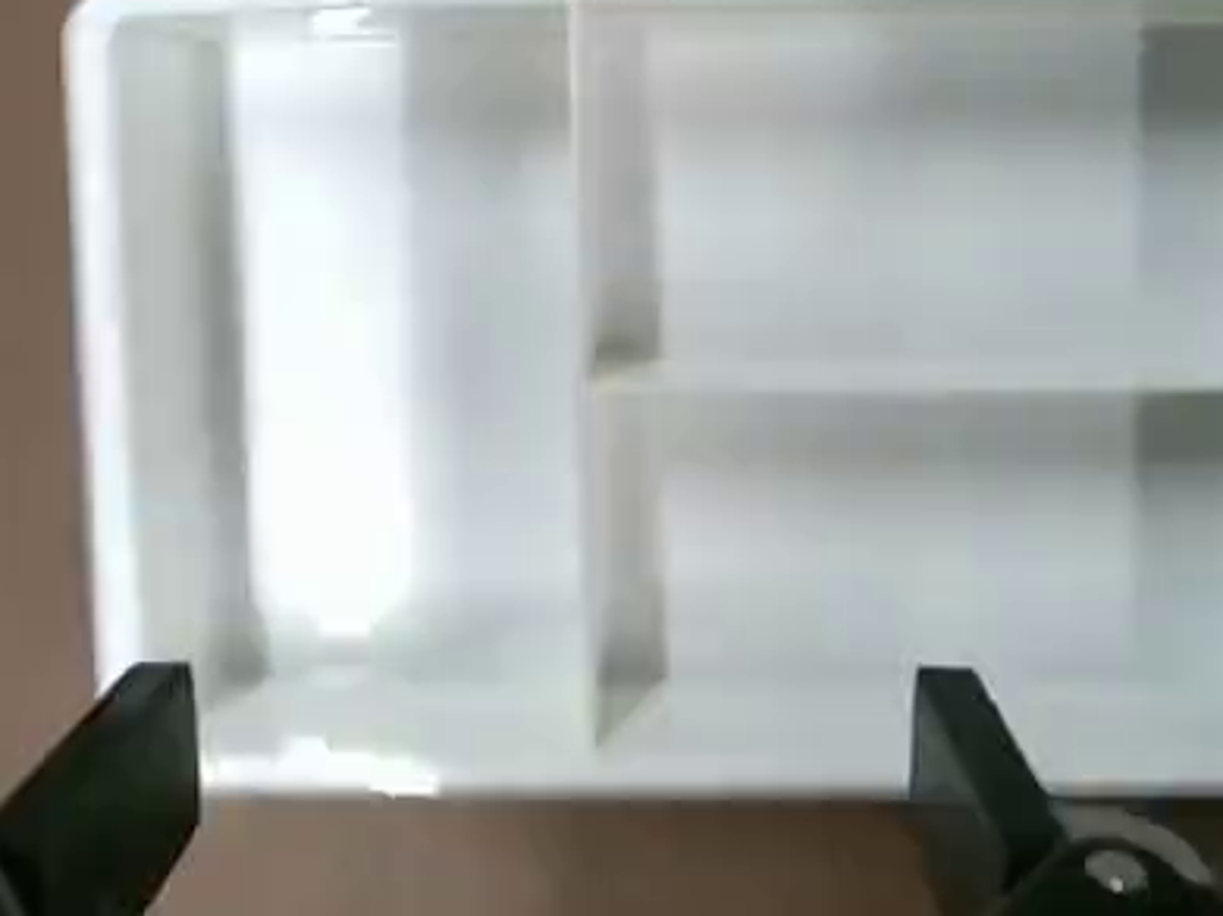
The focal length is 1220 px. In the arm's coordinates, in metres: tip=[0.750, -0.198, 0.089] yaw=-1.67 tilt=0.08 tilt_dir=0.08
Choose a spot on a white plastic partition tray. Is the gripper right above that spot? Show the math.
White plastic partition tray: pixel (616, 365)
Where the gripper would land: (597, 529)
Offset right in the picture: about 0.004 m
Offset up in the picture: about 0.033 m
Picture right, in the arm's axes = (cos(yaw), sin(yaw)) = (cos(-1.67), sin(-1.67)) = (-0.099, -0.995)
Picture up, in the arm's axes = (-sin(yaw), cos(yaw)) = (0.995, -0.099)
Move = offset right * picture right + offset up * picture up = 0.004 * (-0.099, -0.995) + 0.033 * (0.995, -0.099) = (0.032, -0.007) m
Goal = tip + move = (0.750, -0.198) + (0.032, -0.007) = (0.782, -0.205) m
Length of the move = sqrt(0.032^2 + (-0.007)^2) = 0.033 m
Lined up (within 0.02 m)? 0.033 >= 0.02, so no
